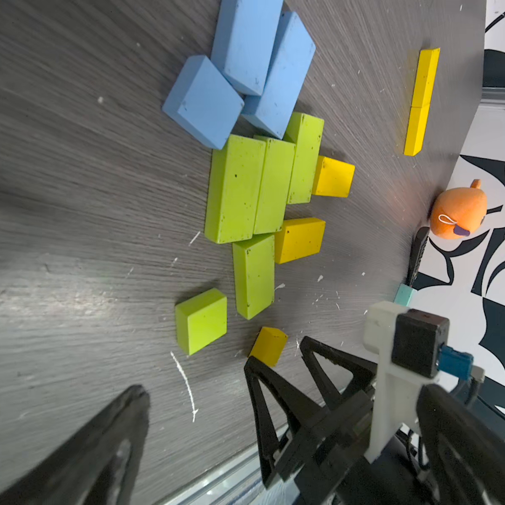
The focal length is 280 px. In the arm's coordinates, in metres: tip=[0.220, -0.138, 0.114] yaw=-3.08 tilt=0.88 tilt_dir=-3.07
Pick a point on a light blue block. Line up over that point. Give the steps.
Light blue block: pixel (269, 109)
Going straight down, the gripper lands at: (135, 286)
Gap right in the image ≈ 0.091 m
Gap up in the image ≈ 0.080 m
Image right, in the arm's axes = (cos(yaw), sin(yaw)) = (cos(-3.08), sin(-3.08)) = (-0.998, -0.062)
Image up, in the arm's axes = (-sin(yaw), cos(yaw)) = (0.062, -0.998)
Move = gap right * image right + gap up * image up = 0.091 * (-0.998, -0.062) + 0.080 * (0.062, -0.998) = (-0.086, -0.085) m
Goal = tip + move = (0.220, -0.138) + (-0.086, -0.085) = (0.134, -0.223) m
Length of the move = sqrt((-0.086)^2 + (-0.085)^2) = 0.121 m
Already lined up (within 0.02 m)? 0.121 >= 0.02, so no
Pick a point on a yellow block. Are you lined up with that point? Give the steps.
Yellow block: pixel (297, 240)
Going straight down, the gripper lands at: (135, 286)
Gap right in the image ≈ 0.126 m
Gap up in the image ≈ -0.017 m (as if seen from straight overhead; perspective puts the point's pixel above the landing spot)
Image right, in the arm's axes = (cos(yaw), sin(yaw)) = (cos(-3.08), sin(-3.08)) = (-0.998, -0.062)
Image up, in the arm's axes = (-sin(yaw), cos(yaw)) = (0.062, -0.998)
Move = gap right * image right + gap up * image up = 0.126 * (-0.998, -0.062) + (-0.017) * (0.062, -0.998) = (-0.127, 0.009) m
Goal = tip + move = (0.220, -0.138) + (-0.127, 0.009) = (0.093, -0.129) m
Length of the move = sqrt((-0.127)^2 + 0.009^2) = 0.127 m
Lined up (within 0.02 m)? 0.127 >= 0.02, so no
